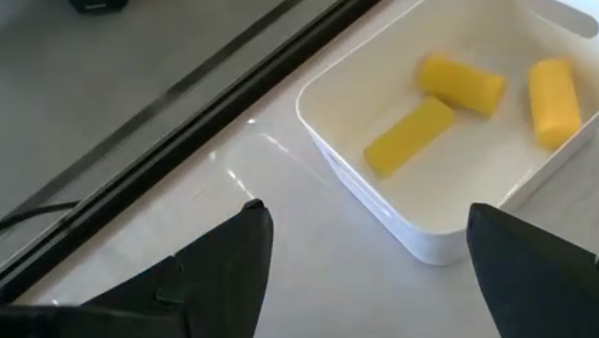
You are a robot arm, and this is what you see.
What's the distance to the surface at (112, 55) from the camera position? 188 cm
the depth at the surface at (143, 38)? 189 cm
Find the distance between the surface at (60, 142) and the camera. 169 cm
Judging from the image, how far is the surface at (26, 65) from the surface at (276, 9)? 120 cm
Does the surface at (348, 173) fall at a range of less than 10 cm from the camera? no
